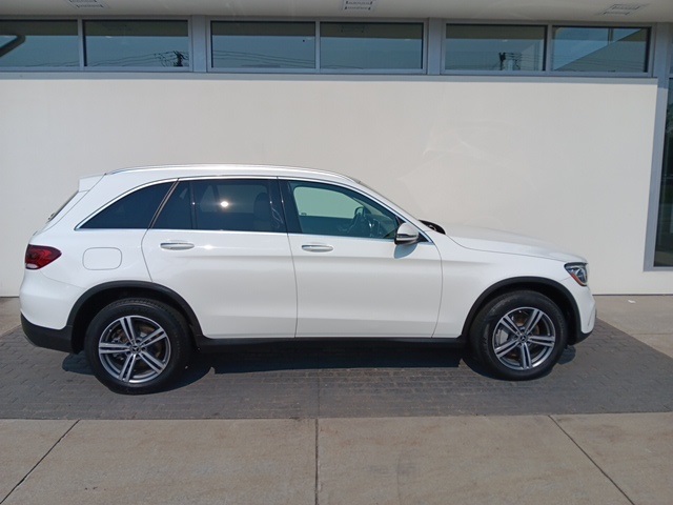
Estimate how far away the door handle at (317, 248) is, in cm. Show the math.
Edge pixels: (301, 248), (333, 248)
Real span ≈ 22.9 cm
Span in pixels = 333 - 301 = 32 px
Focal length ≈ 510 px
Depth = focal length · real span / span in pixels = 510 · 22.9 / 32 = 365.0 cm
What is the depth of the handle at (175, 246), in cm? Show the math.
Edge pixels: (160, 246), (194, 246)
Real span ≈ 24.0 cm
Span in pixels = 194 - 160 = 34 px
Depth = focal length · real span / span in pixels = 510 · 24.0 / 34 = 360.0 cm
